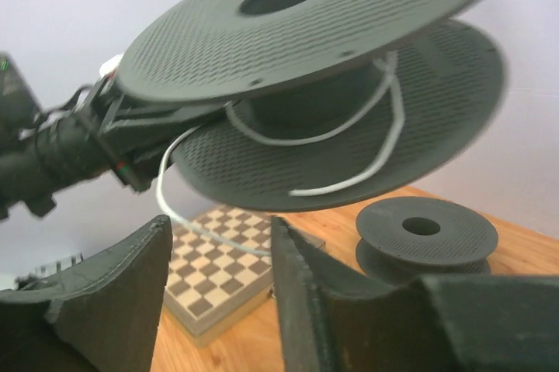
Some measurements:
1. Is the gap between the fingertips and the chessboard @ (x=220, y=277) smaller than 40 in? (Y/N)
Y
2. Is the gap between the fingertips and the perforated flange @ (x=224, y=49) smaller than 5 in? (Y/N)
Y
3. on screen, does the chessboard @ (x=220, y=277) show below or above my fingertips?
below
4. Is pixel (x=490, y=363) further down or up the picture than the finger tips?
down
